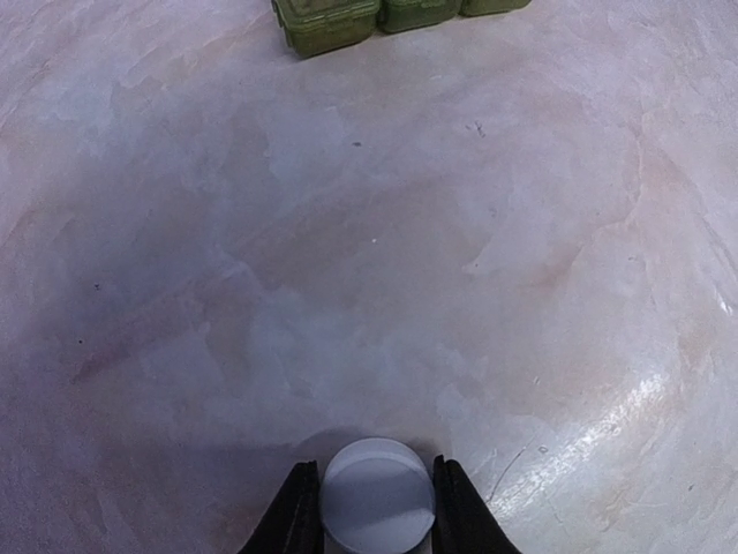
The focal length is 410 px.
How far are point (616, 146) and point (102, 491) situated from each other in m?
0.199

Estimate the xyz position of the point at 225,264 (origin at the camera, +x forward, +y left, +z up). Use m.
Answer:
(0.107, 0.040, 0.003)

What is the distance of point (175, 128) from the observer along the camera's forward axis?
4.54 inches

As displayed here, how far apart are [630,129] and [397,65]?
83 mm

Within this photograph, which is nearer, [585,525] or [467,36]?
[585,525]

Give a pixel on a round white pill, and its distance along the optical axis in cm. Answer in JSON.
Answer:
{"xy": [377, 496], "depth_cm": 8.4}

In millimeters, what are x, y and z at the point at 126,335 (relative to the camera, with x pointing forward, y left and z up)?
(104, 71, -17)

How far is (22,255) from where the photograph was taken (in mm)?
109

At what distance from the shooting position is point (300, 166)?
0.368 ft

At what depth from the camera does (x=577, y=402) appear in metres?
0.100

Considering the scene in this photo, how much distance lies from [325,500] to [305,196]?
79mm

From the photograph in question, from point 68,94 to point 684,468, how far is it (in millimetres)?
262

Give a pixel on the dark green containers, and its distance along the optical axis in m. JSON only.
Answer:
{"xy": [329, 17], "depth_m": 0.097}

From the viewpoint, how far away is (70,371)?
0.334 ft

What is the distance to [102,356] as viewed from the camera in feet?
0.337

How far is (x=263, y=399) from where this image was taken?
101 mm

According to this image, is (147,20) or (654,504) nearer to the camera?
(654,504)

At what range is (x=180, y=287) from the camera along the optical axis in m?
0.106
